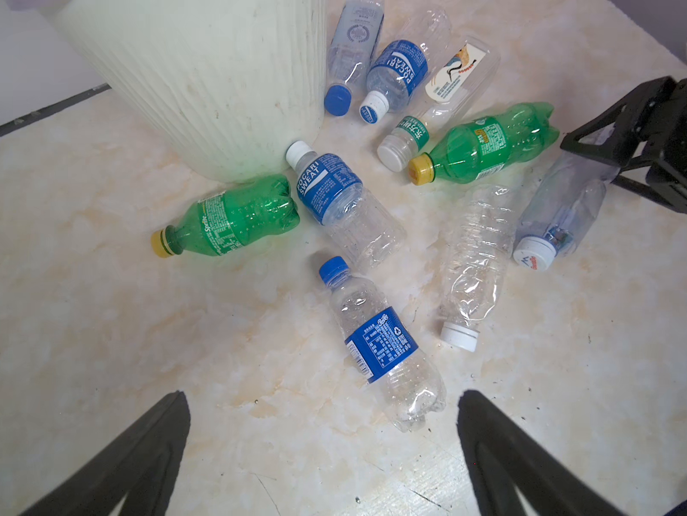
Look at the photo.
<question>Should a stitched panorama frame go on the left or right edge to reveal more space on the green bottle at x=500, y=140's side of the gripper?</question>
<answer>right</answer>
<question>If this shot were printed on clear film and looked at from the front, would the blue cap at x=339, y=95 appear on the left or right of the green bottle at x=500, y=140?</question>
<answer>left</answer>
